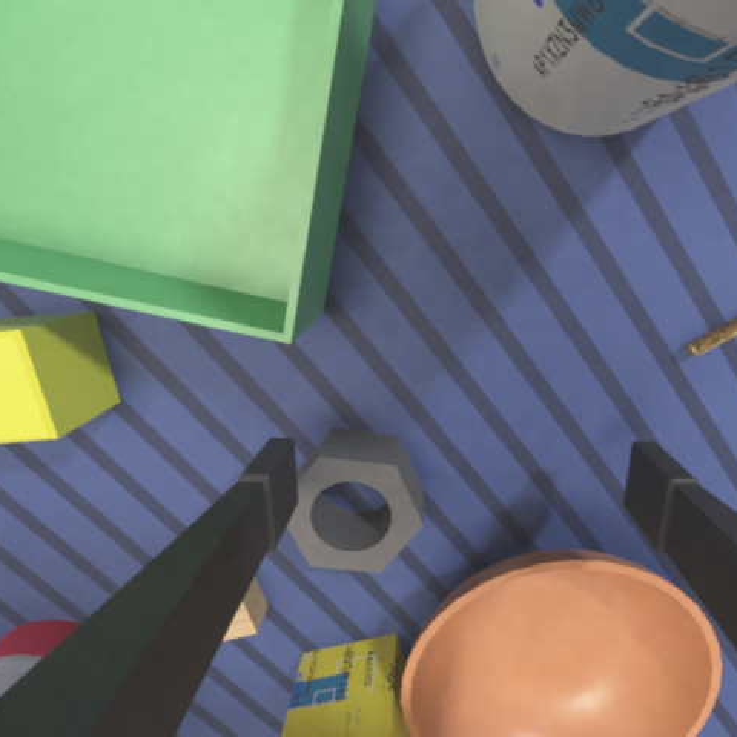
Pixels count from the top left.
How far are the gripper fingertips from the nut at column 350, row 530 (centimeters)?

About 5.1cm.

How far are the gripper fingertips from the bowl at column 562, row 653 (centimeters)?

About 10.6cm.

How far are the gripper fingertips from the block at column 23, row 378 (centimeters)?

About 11.4cm.

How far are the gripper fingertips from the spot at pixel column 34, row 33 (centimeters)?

About 15.7cm.

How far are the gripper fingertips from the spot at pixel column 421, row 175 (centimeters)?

About 8.4cm.

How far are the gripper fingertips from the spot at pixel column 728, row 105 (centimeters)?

About 12.6cm.

